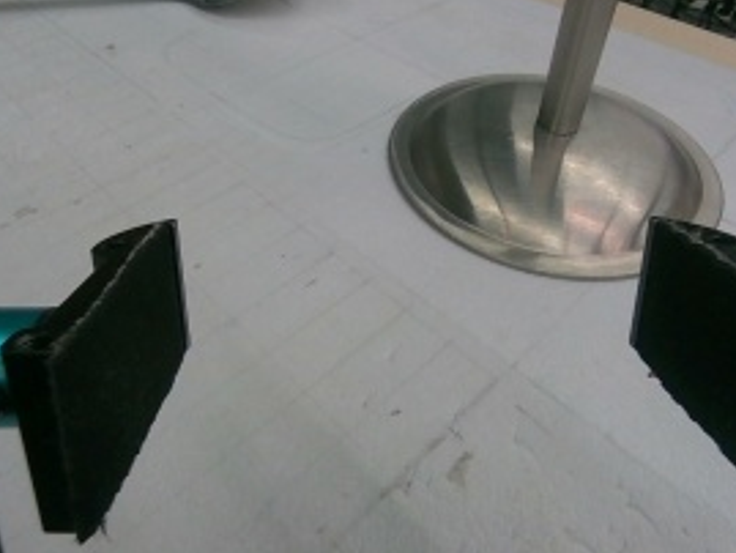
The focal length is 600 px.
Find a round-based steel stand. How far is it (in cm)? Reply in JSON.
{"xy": [545, 198], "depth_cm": 24.6}
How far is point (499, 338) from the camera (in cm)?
20.3
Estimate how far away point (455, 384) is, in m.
0.190
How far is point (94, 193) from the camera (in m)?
0.258
